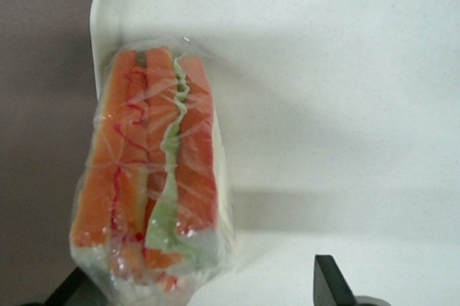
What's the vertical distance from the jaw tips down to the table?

2.5 inches

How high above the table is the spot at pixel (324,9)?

0.0 inches

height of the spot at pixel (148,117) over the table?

2.3 inches

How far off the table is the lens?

7.8 inches

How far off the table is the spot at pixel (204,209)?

3.5 inches

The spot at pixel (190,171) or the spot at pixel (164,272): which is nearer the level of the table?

the spot at pixel (190,171)

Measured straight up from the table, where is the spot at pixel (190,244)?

3.8 inches

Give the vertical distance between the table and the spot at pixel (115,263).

4.1 inches

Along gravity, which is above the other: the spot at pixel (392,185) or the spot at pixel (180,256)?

the spot at pixel (180,256)

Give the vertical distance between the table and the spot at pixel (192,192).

3.3 inches

